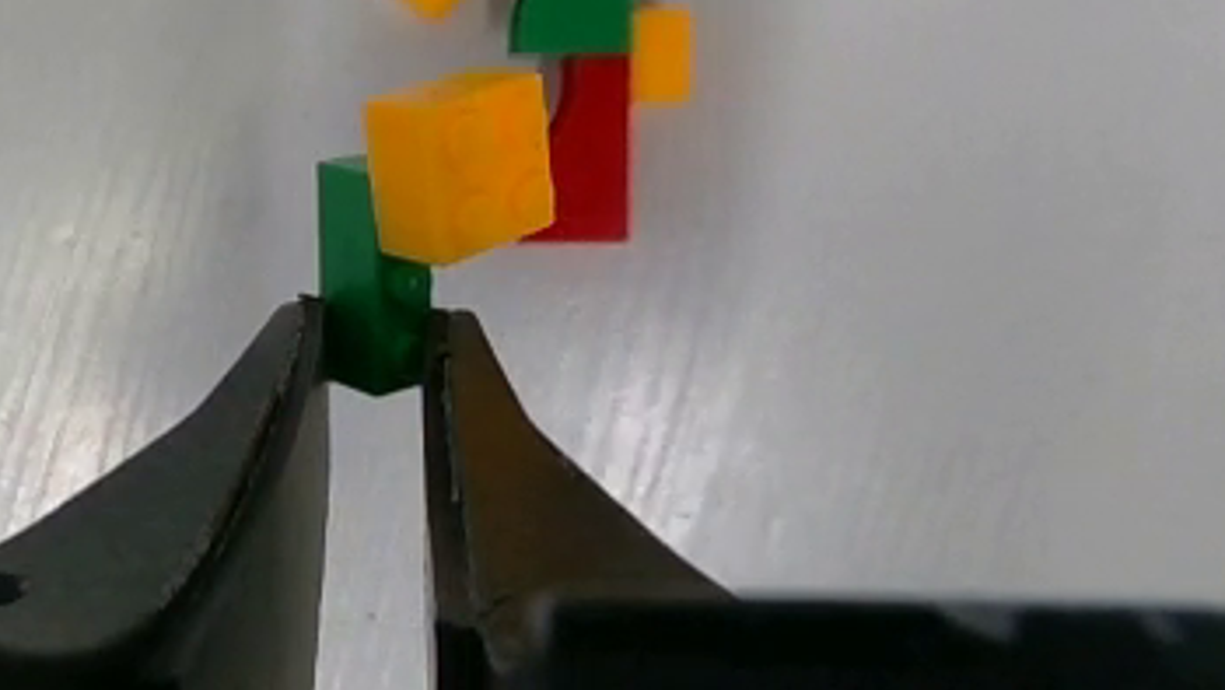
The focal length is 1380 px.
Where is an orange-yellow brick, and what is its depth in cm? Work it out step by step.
Location: (456, 145)
Edge pixels: (448, 78), (474, 255)
Size in pixels = √((474 − 448)² + (255 − 78)²) = 179 px
Actual size ≈ 1.8 cm
Distance = focal length × actual size ÷ size in pixels = 1380 × 1.8 ÷ 179 = 13.9 cm
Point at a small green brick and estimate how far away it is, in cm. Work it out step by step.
Location: (372, 288)
Edge pixels: (371, 196), (378, 392)
Size in pixels = √((378 − 371)² + (392 − 196)²) = 196 px
Actual size ≈ 2.1 cm
Distance = focal length × actual size ÷ size in pixels = 1380 × 2.1 ÷ 196 = 14.8 cm
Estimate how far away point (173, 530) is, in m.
0.085
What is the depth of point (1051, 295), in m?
0.256
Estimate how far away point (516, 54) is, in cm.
23.8
